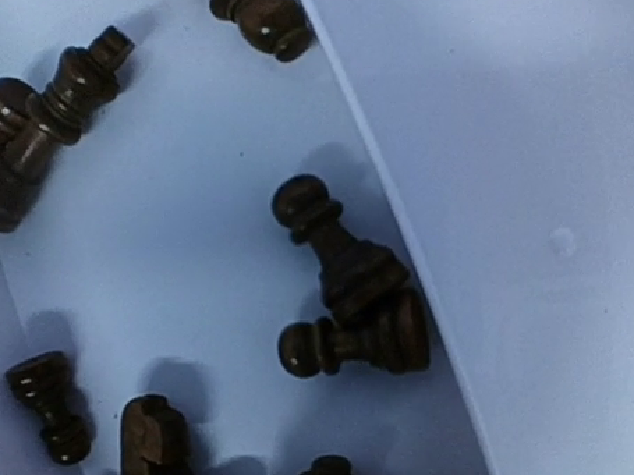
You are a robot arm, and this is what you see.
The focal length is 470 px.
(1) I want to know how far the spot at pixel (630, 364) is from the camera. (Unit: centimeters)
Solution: 8.3 centimeters.
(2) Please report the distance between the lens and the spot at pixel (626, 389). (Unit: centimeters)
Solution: 8.3 centimeters.
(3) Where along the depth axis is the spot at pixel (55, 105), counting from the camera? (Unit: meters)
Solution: 0.092 meters.
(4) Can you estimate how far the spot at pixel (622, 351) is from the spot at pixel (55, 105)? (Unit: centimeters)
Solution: 13.4 centimeters.
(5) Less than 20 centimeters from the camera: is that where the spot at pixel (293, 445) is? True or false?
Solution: True.
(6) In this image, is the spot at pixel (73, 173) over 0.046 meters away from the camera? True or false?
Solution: True.
